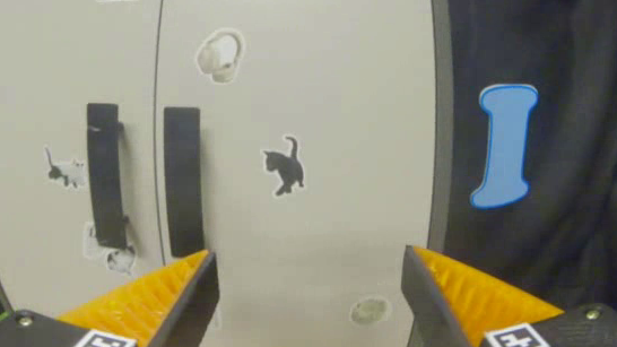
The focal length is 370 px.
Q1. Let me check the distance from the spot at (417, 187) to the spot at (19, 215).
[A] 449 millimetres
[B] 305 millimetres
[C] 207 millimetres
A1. A

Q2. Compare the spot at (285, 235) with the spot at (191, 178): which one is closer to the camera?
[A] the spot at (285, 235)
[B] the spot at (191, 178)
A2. B

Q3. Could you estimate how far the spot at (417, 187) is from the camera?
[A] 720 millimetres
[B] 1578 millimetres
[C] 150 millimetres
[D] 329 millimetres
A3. D

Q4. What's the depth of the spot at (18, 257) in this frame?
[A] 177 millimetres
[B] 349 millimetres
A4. B

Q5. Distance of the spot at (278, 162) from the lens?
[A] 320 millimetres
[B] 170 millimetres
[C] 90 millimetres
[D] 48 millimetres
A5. A

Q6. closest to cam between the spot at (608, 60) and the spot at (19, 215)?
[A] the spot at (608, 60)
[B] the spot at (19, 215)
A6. B

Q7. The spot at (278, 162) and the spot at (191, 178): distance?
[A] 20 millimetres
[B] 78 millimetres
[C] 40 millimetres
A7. B

